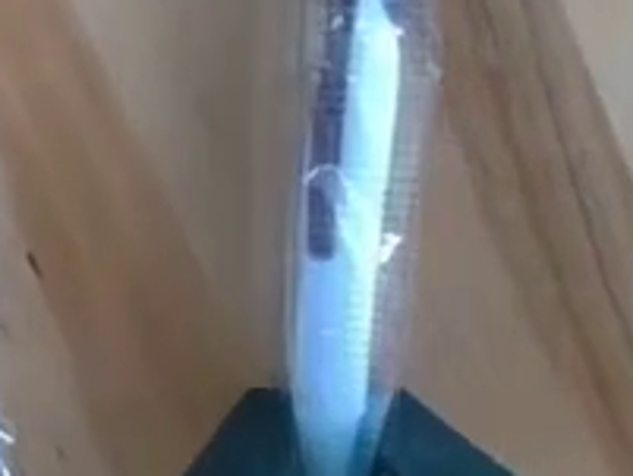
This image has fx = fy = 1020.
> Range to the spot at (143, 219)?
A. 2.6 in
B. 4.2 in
B.
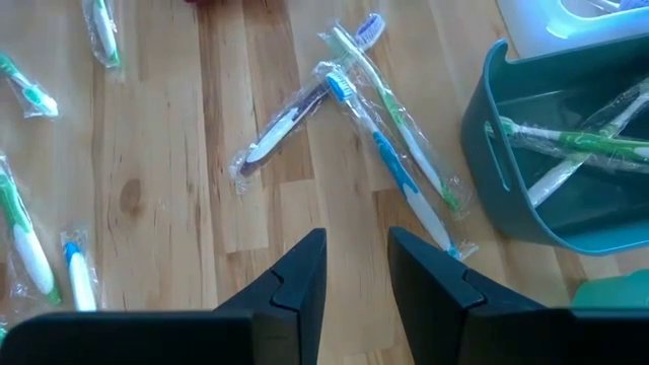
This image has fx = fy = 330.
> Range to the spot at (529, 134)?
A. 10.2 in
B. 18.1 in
A.
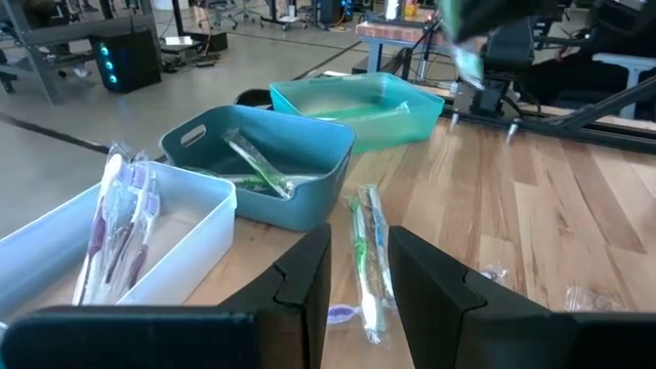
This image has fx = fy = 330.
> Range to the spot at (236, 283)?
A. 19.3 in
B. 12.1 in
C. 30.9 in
B.
